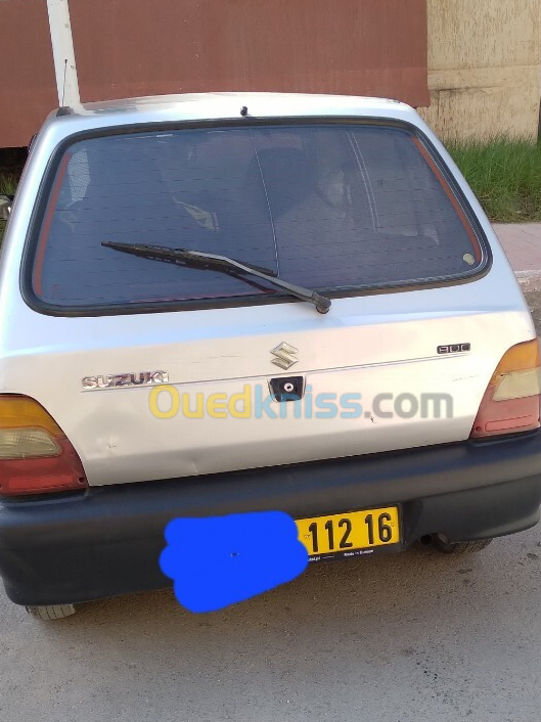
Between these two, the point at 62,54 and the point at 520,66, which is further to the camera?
the point at 520,66

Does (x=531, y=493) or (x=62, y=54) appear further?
(x=62, y=54)

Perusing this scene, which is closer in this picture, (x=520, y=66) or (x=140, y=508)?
(x=140, y=508)

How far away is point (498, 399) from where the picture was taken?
8.67ft

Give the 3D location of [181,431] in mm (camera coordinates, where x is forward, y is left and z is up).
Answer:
(2422, 246, -195)

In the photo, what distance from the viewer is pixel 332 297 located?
99.8 inches

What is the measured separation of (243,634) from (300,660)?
23 centimetres

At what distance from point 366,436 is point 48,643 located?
50.5 inches

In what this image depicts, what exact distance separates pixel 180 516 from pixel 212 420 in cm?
28

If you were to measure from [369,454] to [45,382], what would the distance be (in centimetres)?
95

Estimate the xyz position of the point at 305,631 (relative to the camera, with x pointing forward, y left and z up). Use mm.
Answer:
(2840, -115, -892)

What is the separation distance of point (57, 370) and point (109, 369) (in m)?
0.14

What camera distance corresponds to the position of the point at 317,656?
2.71 metres

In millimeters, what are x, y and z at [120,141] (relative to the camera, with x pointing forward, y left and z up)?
(2693, 453, 660)

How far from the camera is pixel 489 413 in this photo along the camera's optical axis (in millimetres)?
2641

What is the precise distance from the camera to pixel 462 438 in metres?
2.64

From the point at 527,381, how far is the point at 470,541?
609 millimetres

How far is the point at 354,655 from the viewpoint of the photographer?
2.71 meters

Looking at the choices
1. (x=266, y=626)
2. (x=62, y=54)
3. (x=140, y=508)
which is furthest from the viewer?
(x=62, y=54)

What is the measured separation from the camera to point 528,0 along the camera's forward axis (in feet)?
31.9

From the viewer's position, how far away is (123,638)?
2860mm

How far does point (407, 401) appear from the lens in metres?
2.54

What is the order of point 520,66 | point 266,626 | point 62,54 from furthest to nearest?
point 520,66
point 62,54
point 266,626
